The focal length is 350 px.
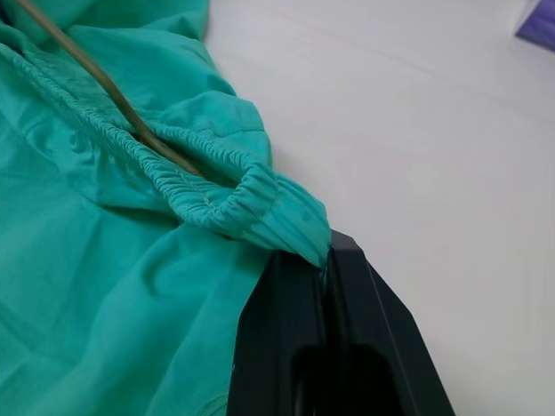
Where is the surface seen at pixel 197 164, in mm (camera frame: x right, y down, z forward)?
(-25, -14, 110)

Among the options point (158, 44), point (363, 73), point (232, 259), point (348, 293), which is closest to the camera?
point (348, 293)

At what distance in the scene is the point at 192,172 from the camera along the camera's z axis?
0.358ft

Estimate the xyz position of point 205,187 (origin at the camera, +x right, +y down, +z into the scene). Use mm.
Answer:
(-19, -6, 94)

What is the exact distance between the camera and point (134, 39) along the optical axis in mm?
185

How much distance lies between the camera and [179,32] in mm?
220

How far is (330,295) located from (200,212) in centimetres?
3.5

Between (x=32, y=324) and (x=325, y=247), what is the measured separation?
9.2 centimetres

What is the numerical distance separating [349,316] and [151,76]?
0.538 ft

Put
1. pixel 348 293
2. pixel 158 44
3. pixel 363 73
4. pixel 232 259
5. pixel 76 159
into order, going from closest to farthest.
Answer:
1. pixel 348 293
2. pixel 232 259
3. pixel 76 159
4. pixel 158 44
5. pixel 363 73

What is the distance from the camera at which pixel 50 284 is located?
109 millimetres

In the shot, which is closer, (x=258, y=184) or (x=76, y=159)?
(x=258, y=184)

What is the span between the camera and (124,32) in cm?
18.9

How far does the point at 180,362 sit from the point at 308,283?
1.54 inches

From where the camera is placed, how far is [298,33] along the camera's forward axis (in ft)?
0.929

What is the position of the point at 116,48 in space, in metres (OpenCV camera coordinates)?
(-0.086, -0.085, 0.184)

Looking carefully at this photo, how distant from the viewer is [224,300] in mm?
90

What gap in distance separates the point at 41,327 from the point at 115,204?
0.142 feet

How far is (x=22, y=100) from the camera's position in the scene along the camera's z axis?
14.9cm

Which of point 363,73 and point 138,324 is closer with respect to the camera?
point 138,324

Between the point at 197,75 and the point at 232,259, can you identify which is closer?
the point at 232,259

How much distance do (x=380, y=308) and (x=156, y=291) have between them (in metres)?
0.061

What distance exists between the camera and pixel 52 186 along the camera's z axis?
0.434 ft
